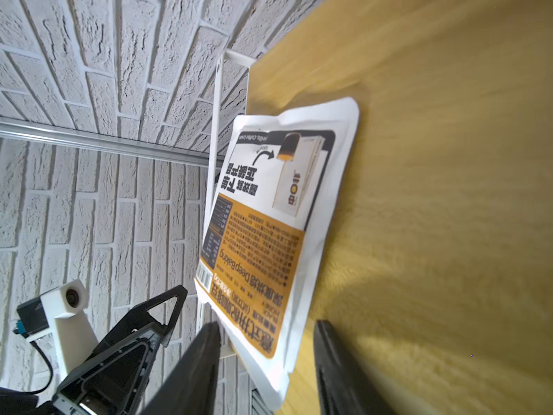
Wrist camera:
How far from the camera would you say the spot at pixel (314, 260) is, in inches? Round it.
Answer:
approximately 4 in
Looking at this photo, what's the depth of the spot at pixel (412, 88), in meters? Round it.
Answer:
approximately 0.07 m
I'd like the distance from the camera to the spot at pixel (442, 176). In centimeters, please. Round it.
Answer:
approximately 6 cm
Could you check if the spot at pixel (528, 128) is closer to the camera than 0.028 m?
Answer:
no
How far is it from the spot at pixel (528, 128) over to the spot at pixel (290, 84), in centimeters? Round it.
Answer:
approximately 10 cm
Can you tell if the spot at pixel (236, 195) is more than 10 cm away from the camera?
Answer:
yes
